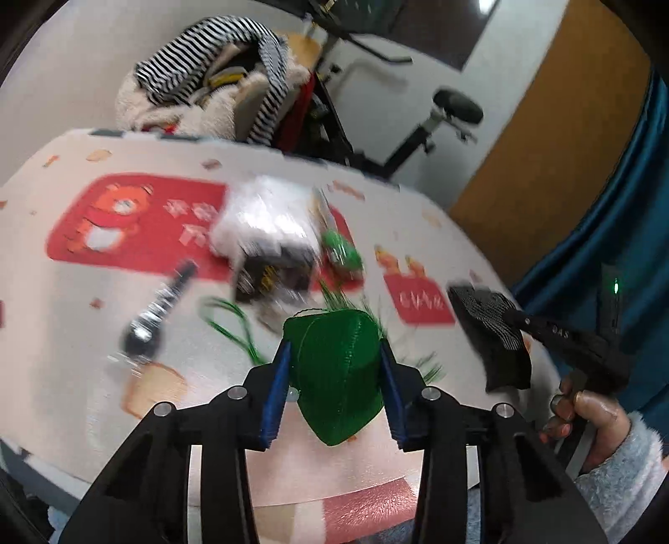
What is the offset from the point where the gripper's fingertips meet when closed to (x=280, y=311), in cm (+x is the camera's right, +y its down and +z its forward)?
(-3.9, -1.0, 6.1)

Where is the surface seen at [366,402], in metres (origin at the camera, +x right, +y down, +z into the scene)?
(0.016, 0.058, 0.111)

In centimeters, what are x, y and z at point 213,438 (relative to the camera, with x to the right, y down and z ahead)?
(-3.3, 4.4, 5.5)

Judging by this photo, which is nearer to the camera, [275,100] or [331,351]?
[331,351]

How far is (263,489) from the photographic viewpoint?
0.12 metres

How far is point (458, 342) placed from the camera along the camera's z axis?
27.2cm

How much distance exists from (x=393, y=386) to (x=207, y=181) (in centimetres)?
34.5

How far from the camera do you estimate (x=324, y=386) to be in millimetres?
104

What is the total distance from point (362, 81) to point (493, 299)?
4.119ft

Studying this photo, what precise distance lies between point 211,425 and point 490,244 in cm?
71.4

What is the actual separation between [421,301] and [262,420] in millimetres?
263

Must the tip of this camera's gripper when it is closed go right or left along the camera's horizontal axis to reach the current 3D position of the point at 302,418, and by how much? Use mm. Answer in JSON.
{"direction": "left", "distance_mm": 21}

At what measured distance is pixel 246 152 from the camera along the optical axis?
16.37 inches

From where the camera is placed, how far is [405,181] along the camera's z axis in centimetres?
116.7

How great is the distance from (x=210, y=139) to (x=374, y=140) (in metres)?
0.95

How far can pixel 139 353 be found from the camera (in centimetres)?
14.0

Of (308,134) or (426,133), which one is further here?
(308,134)

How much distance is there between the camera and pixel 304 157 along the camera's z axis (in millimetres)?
487

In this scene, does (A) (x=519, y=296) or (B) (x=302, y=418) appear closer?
(B) (x=302, y=418)

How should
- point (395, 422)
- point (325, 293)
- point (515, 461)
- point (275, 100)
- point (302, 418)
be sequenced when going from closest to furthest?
point (515, 461), point (395, 422), point (302, 418), point (325, 293), point (275, 100)

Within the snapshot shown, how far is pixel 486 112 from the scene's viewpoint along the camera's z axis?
0.81m

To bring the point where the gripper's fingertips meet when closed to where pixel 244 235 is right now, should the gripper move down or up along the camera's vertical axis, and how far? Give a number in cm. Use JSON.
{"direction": "up", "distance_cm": 7.0}

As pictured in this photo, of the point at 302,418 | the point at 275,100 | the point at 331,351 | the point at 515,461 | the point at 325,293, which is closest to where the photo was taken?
the point at 515,461

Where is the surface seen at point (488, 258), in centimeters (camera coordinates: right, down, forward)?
(42.7, -5.3, 61.1)

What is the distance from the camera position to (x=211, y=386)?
15.1cm

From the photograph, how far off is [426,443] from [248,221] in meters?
0.20

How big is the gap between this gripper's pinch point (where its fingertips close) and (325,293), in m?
0.12
